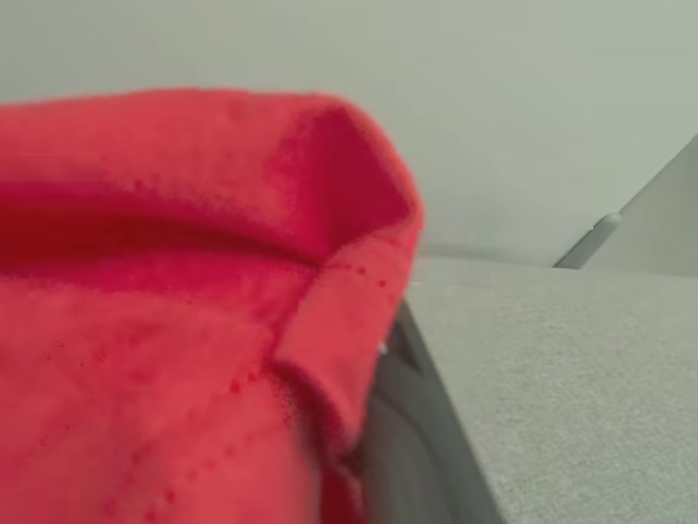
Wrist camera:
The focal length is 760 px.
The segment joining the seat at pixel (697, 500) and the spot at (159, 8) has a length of 46cm.
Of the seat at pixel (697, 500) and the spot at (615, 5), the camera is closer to the seat at pixel (697, 500).
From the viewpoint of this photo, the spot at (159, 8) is 53cm away.
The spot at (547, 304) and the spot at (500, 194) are 44cm apart.
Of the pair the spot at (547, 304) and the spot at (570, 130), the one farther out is the spot at (570, 130).
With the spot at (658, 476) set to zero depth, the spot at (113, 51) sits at 11cm.
